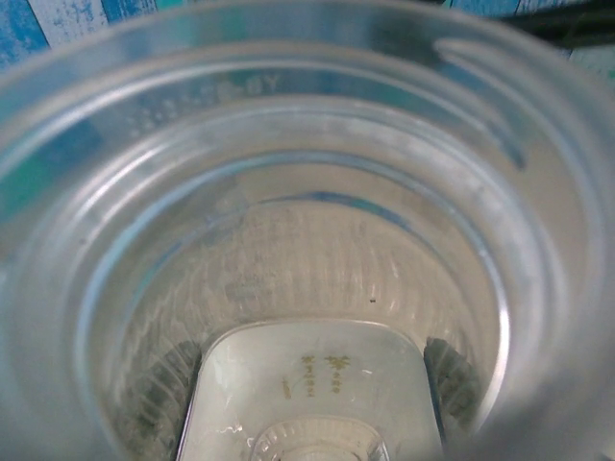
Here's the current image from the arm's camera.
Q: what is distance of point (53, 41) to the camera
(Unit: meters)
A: 0.427
